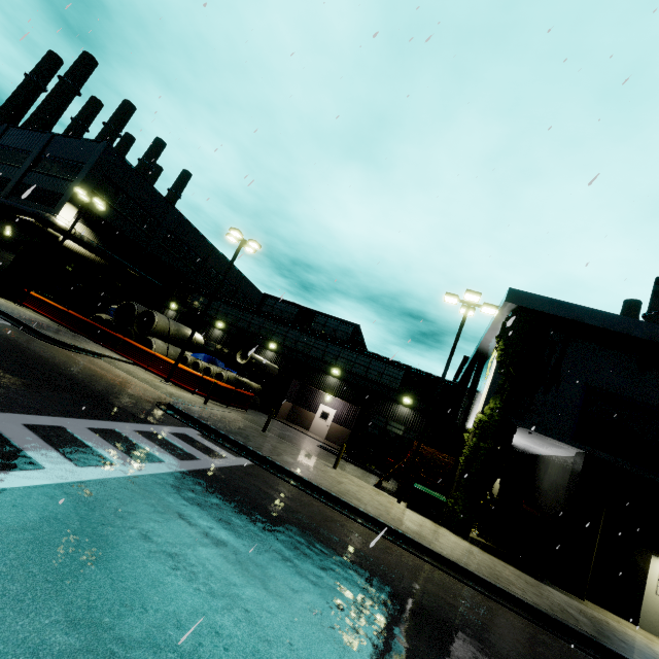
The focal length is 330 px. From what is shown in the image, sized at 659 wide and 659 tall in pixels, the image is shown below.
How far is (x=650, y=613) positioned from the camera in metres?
11.4

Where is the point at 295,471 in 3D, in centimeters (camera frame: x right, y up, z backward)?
(-120, -491, -1144)

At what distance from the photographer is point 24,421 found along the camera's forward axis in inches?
265

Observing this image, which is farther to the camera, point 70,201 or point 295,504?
point 70,201

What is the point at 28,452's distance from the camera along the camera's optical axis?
5.64m

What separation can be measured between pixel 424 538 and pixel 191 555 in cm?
822

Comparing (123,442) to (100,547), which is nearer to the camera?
(100,547)

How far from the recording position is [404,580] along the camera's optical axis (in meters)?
7.32

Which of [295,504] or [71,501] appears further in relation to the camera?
[295,504]

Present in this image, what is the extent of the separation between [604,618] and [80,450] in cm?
1588

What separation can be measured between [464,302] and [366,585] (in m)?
13.1

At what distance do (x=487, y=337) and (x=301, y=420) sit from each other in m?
16.2

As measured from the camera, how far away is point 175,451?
8.96 meters

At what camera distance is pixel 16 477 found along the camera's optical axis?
15.9 feet

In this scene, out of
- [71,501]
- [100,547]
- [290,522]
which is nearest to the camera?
[100,547]

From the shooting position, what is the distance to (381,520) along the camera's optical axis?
33.2ft

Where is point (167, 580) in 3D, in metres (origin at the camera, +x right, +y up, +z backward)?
(-2.05, -3.17, -4.16)

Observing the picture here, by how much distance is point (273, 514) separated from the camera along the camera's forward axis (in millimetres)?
7703

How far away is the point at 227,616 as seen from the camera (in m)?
4.01

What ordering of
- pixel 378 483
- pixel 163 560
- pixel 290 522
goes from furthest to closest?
1. pixel 378 483
2. pixel 290 522
3. pixel 163 560

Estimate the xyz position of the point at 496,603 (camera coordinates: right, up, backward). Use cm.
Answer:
(426, -699, -840)

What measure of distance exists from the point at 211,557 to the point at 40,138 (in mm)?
42961

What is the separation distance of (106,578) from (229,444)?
8.42 m
